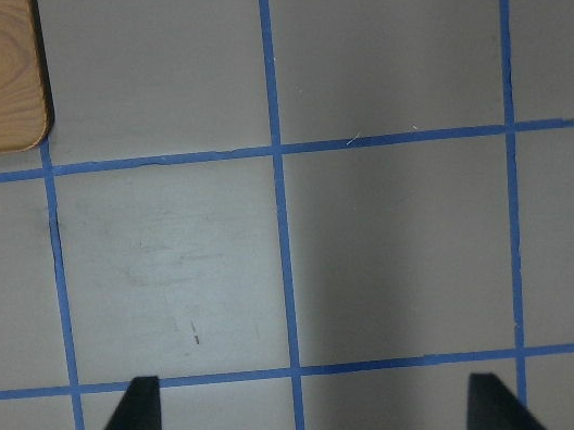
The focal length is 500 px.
The depth of the spot at pixel x=267, y=104 is 51.7 cm.
From where the picture was taken, the spot at pixel x=325, y=302 is about 54.0 cm away.
From the spot at pixel x=251, y=226 to the spot at pixel x=267, y=104 it is 12.8 cm.
The z-distance from the camera to the spot at pixel x=465, y=91 is 51.8 cm.
Along the camera's viewing axis, the spot at pixel x=62, y=80 is 51.2 cm out.
The range from the camera to the spot at pixel x=229, y=14 is 50.7 cm.
Going straight from the spot at pixel x=229, y=14 to the spot at pixel x=46, y=273 covers 33.5 cm.
